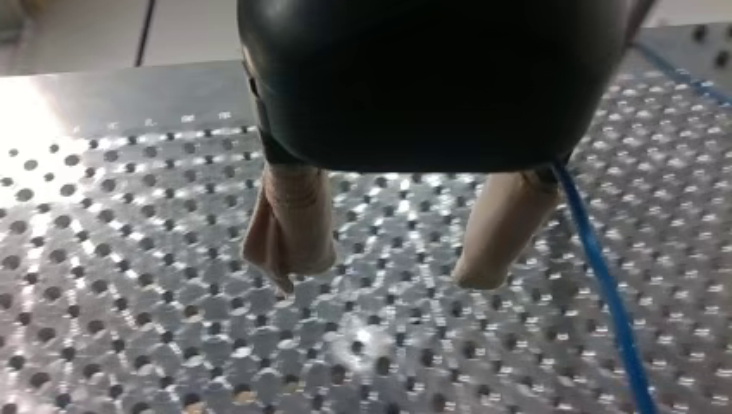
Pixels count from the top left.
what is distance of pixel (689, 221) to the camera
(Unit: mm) From where the picture was taken, pixel (689, 221) is about 286 mm away.
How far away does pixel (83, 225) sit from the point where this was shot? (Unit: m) Relative to the camera, pixel (83, 225) sits at a depth of 0.260 m.
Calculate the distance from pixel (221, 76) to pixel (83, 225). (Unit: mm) The vector from pixel (221, 76) to pixel (83, 225) has a length of 122 mm.
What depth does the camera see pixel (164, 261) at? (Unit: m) Pixel (164, 261) has a depth from the camera of 0.251 m.
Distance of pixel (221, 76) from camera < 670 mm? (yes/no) Yes.
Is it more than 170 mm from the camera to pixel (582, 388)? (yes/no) Yes.
